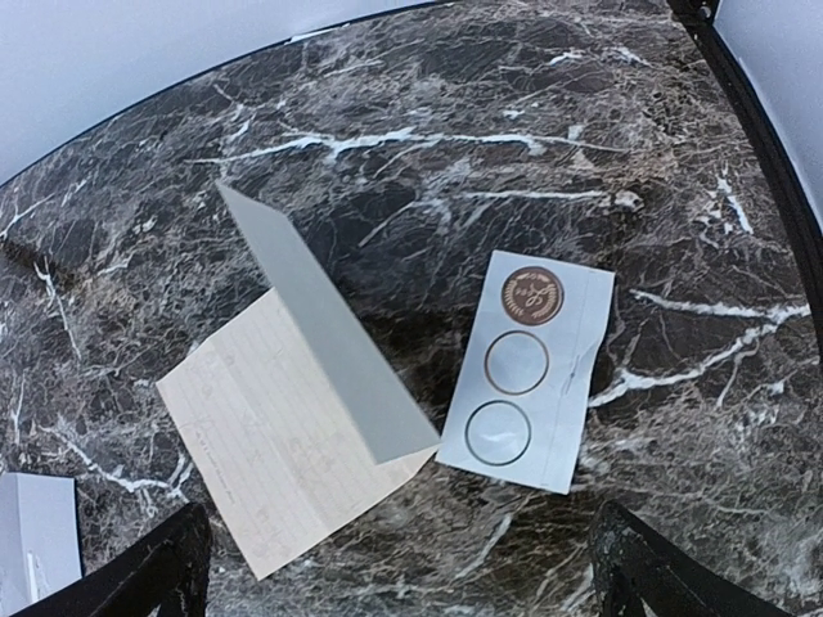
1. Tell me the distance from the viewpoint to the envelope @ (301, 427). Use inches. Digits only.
9.2
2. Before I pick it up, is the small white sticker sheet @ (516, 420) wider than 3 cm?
yep
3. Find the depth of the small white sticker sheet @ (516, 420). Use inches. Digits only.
8.0
